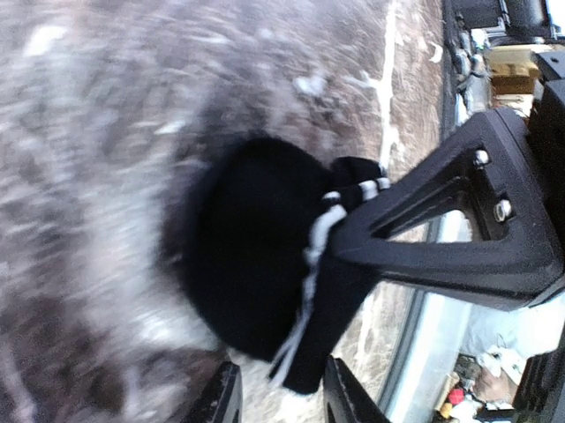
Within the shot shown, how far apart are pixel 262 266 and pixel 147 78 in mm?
64

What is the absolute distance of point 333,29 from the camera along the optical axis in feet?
0.393

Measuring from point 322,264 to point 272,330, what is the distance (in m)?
0.029

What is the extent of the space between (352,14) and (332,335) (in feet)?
0.495

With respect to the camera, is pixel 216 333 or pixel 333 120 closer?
pixel 216 333

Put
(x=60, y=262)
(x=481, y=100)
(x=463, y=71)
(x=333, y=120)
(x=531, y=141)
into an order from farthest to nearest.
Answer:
1. (x=481, y=100)
2. (x=463, y=71)
3. (x=333, y=120)
4. (x=531, y=141)
5. (x=60, y=262)

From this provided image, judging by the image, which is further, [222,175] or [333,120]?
[333,120]

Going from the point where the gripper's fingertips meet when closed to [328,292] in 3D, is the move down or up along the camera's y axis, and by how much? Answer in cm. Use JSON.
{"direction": "up", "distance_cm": 2.6}

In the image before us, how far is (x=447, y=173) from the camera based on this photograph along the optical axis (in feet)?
0.331

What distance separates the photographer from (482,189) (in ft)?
0.304

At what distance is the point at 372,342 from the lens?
0.180 m

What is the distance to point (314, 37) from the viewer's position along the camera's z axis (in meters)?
0.111

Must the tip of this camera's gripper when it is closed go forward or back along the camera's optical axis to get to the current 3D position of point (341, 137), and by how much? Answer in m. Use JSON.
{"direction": "forward", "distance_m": 0.037}

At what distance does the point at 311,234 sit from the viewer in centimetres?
10.6

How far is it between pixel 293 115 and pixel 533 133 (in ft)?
0.298

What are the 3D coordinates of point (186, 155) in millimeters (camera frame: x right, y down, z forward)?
(-24, -15, 78)

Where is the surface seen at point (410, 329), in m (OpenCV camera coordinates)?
(0.121, 0.104, 0.239)

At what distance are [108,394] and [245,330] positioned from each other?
0.156 feet

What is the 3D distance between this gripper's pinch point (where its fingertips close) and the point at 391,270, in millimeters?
51

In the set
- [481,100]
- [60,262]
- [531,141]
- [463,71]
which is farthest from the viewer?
[481,100]

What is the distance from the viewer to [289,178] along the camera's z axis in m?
0.100

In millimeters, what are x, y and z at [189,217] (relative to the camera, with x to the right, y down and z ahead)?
(-23, 1, 80)

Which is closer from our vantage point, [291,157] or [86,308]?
[86,308]

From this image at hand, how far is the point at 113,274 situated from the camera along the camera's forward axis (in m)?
0.066

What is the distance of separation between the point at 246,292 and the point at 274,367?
0.103 ft

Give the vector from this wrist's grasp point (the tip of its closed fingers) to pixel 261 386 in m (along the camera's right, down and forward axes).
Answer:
(-0.008, 0.015, 0.015)

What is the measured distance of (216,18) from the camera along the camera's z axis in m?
0.078
